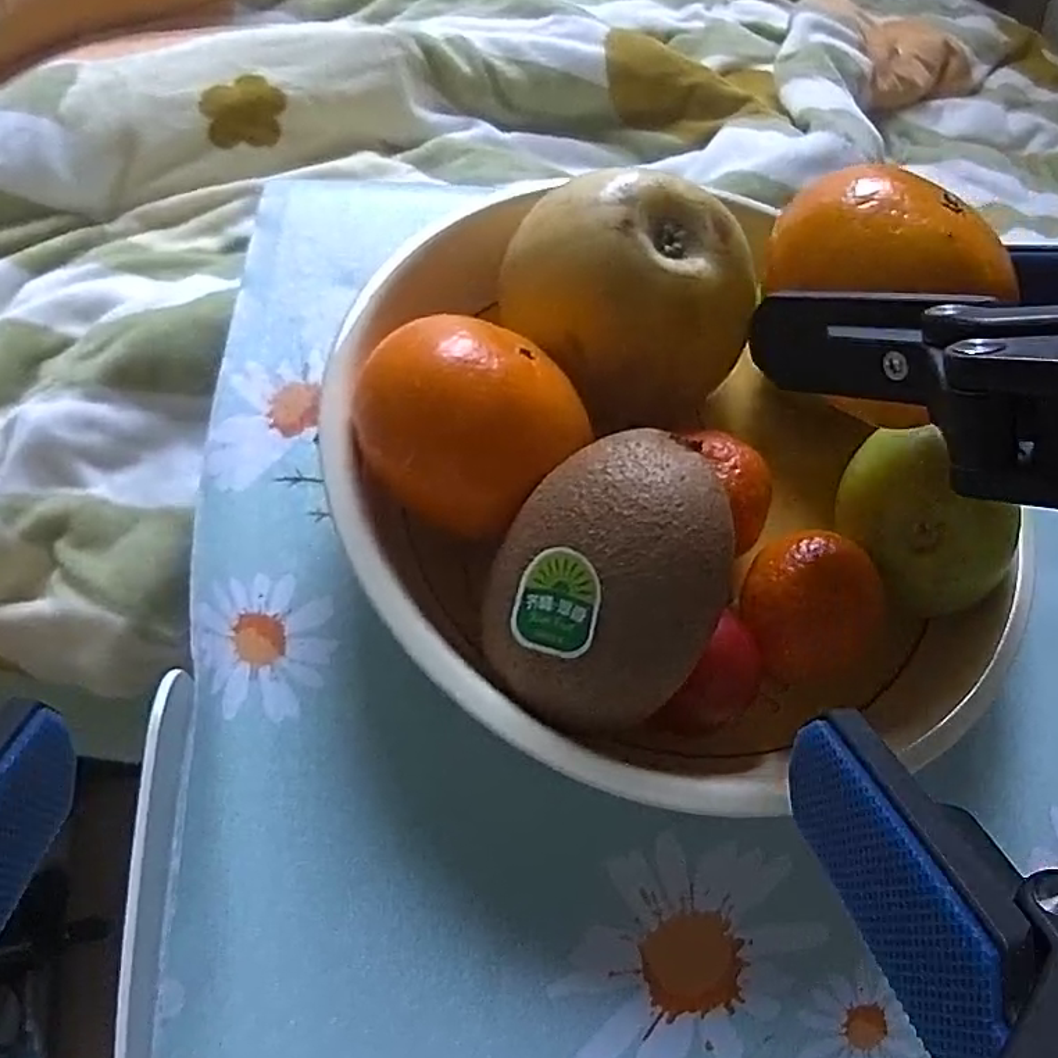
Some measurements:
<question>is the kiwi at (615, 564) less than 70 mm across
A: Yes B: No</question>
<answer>A</answer>
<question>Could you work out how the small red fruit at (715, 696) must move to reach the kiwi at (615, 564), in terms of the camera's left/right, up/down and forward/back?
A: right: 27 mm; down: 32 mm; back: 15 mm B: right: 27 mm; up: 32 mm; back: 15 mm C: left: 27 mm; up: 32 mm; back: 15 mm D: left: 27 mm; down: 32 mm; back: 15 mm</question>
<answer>C</answer>
